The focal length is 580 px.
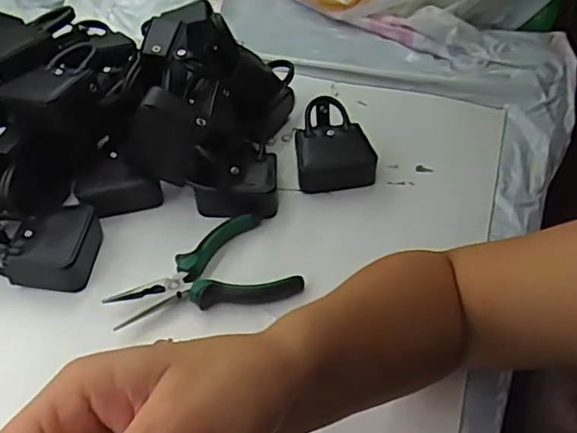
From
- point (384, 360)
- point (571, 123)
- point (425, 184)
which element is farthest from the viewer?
point (571, 123)

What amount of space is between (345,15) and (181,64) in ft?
1.086

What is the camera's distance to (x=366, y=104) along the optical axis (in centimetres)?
69.2

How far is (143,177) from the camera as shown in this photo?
0.549 meters

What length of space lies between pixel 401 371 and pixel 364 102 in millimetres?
418

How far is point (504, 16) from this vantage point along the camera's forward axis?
79.4 centimetres

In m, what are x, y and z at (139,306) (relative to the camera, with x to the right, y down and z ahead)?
(-0.122, 0.074, 0.478)

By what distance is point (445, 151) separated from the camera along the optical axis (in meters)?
0.620

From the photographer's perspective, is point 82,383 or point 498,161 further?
point 498,161

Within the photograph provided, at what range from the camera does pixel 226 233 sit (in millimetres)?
528

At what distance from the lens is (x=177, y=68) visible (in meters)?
0.581

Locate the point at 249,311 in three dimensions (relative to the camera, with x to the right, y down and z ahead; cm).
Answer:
(-3.2, 7.9, 48.5)

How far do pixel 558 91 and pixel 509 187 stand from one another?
0.197m

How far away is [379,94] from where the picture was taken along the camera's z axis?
2.295ft

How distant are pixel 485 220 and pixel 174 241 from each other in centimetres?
31.1

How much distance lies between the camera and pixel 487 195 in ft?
1.910

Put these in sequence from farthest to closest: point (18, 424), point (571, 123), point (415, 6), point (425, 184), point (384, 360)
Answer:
point (415, 6), point (571, 123), point (425, 184), point (384, 360), point (18, 424)

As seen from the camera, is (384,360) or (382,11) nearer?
(384,360)

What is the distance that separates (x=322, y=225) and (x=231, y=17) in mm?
456

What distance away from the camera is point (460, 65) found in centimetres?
73.0

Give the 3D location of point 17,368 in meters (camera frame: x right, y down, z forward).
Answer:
(-0.210, 0.118, 0.451)

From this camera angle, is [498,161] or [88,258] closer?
[88,258]

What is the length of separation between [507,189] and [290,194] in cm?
21.4
